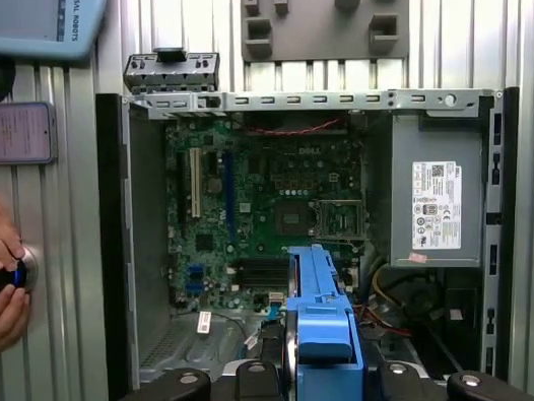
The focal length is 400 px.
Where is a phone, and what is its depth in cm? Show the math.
Position in the image: (8, 132)
Edges: (9, 104), (10, 164)
Size in the image = √((10 - 9)² + (164 - 104)²) = 60 px
Physical size ≈ 7.7 cm
Depth = focal length · physical size / size in the image = 400 · 7.7 / 60 = 51.3 cm
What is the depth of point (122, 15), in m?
0.51
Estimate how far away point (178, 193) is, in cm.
50.1
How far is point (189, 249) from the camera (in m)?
0.51
